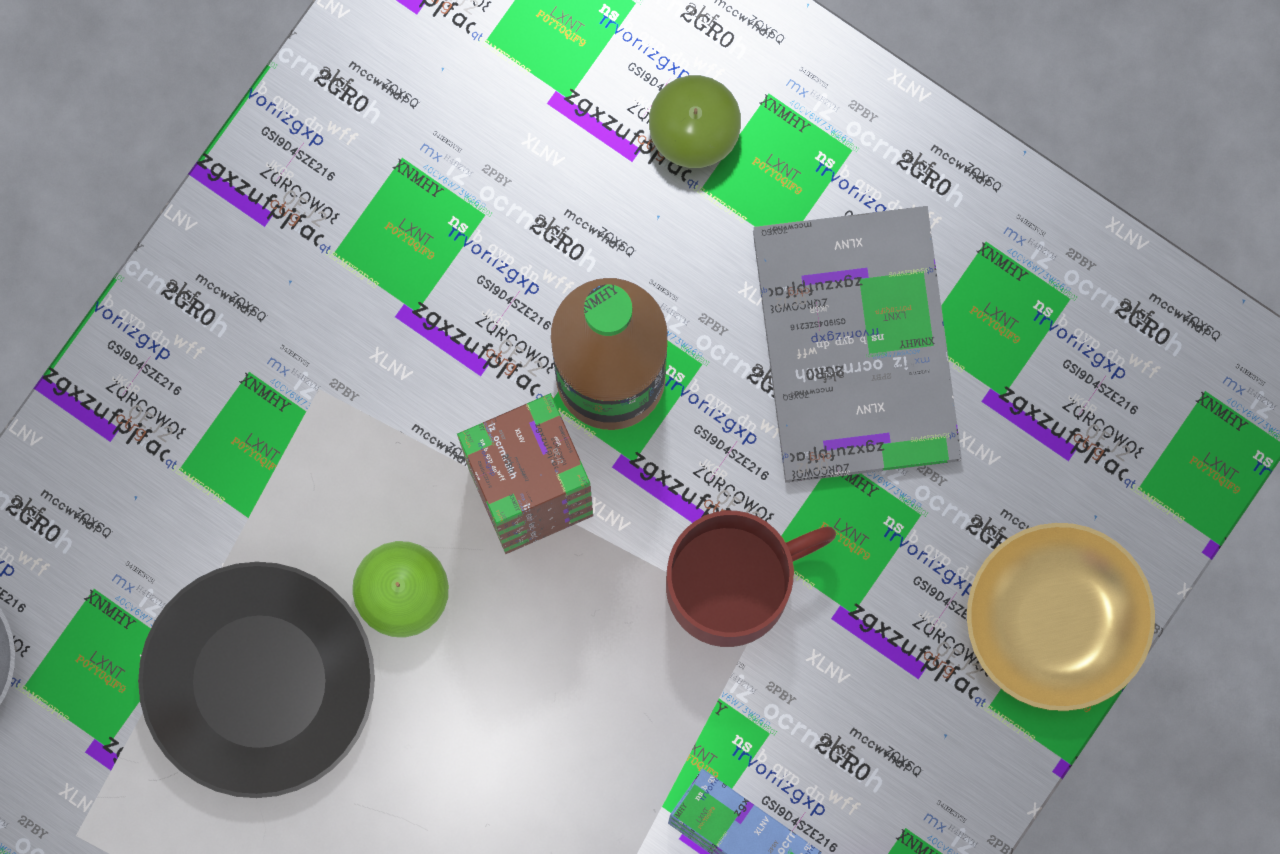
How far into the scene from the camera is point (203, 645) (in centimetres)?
288.4

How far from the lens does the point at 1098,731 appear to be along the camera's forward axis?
3.688m

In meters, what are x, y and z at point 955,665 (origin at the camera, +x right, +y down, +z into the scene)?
(0.216, 0.164, 2.888)

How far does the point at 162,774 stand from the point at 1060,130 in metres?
1.231

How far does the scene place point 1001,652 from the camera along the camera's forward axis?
2.878 m

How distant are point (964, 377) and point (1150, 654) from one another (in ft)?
2.782

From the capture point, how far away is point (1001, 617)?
2886mm

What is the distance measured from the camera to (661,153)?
2905 mm

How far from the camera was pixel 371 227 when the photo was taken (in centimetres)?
292.6

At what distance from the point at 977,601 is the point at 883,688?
0.089 meters

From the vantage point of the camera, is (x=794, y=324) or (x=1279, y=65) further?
(x=1279, y=65)

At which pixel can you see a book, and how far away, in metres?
(856, 344), 2.899 metres

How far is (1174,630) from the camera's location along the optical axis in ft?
12.137

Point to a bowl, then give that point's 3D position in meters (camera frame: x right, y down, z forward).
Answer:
(1060, 616), at (0.288, 0.130, 2.888)

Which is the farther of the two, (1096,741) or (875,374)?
(1096,741)

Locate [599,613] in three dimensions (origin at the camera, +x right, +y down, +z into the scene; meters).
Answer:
(-0.028, 0.128, 2.892)

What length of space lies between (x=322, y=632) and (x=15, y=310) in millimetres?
949

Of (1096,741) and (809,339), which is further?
(1096,741)

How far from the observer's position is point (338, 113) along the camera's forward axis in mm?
2936
